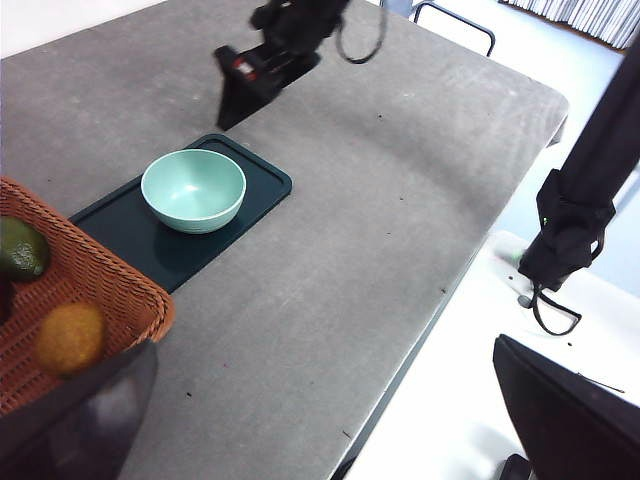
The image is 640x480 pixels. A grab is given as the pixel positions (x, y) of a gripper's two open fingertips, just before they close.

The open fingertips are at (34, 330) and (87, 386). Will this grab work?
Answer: Yes

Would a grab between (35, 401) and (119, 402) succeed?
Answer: No

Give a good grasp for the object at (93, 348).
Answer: [[28, 372], [119, 321]]

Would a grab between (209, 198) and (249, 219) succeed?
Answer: Yes

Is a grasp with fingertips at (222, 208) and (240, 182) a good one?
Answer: No

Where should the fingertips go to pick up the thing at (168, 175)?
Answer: [[205, 196], [258, 192]]

